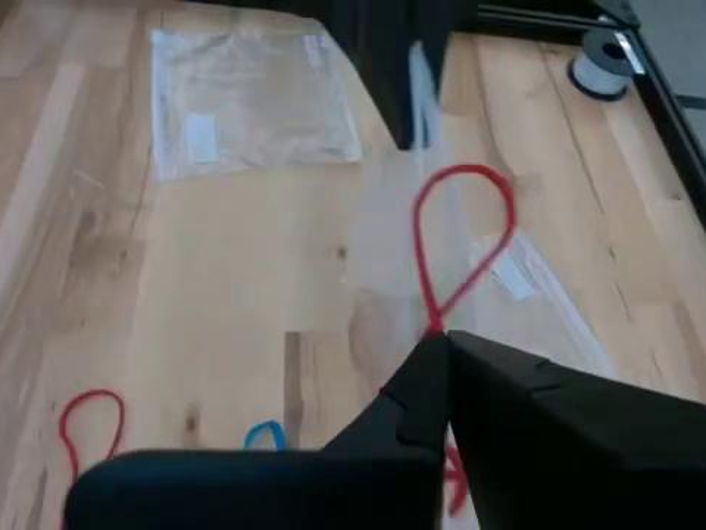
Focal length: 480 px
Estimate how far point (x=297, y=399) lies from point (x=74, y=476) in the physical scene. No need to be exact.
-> 5in
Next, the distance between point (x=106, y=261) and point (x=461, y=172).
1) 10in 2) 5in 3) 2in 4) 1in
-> 1
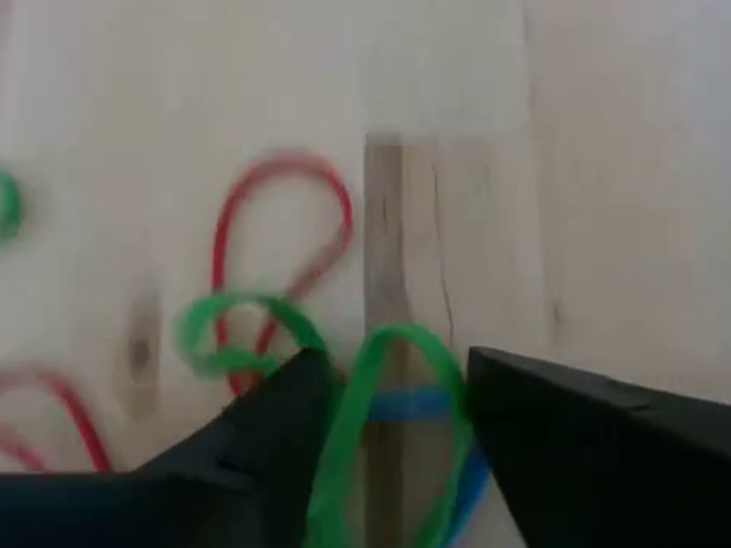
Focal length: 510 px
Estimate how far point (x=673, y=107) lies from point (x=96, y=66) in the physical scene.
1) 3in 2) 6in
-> 2
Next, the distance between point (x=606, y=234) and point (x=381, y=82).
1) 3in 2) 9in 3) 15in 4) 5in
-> 1
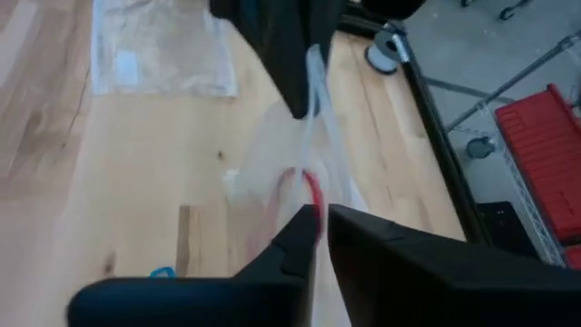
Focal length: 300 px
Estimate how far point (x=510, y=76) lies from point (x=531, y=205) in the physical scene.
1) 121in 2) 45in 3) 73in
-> 3
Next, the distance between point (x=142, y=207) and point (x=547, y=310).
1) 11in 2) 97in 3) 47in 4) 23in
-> 1
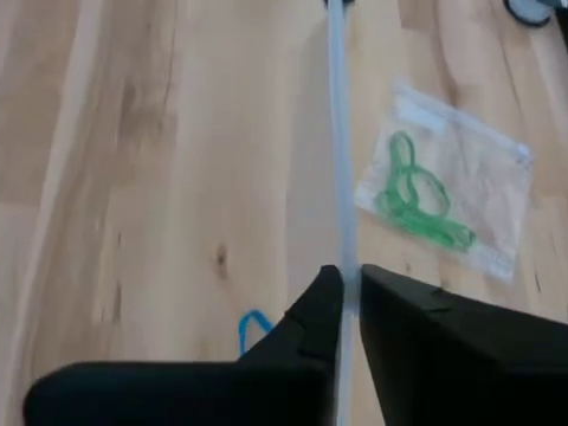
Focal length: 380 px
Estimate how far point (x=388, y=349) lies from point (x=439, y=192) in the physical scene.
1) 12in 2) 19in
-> 1
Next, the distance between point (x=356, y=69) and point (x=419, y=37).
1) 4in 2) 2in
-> 1
